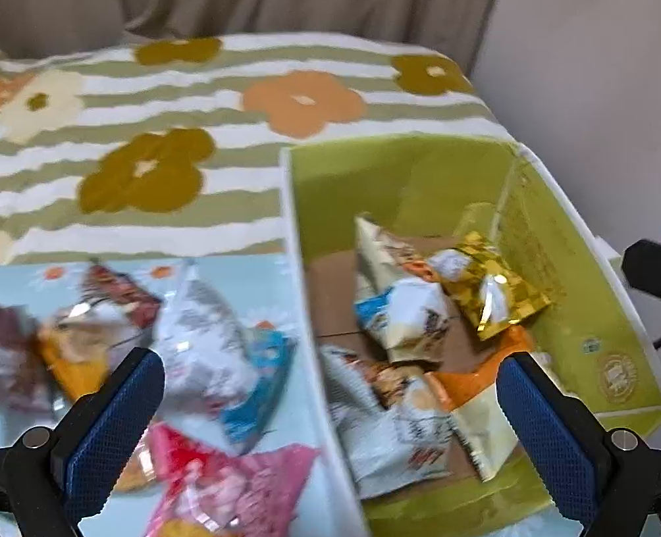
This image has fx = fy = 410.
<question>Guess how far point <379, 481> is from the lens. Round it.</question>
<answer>approx. 0.23 m</answer>
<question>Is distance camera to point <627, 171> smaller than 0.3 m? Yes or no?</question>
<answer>no</answer>
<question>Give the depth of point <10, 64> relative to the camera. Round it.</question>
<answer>approx. 0.97 m</answer>
